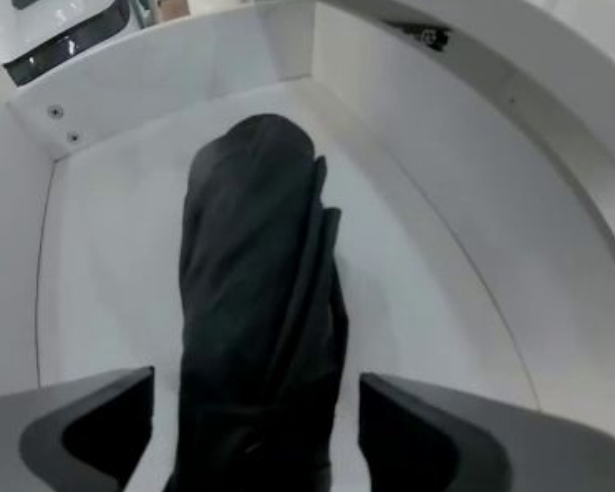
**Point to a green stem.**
This image doesn't seem to have a green stem in it.

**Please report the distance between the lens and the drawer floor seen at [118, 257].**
13.2cm

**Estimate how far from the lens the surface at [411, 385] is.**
9.2cm

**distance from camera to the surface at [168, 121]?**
18.7cm

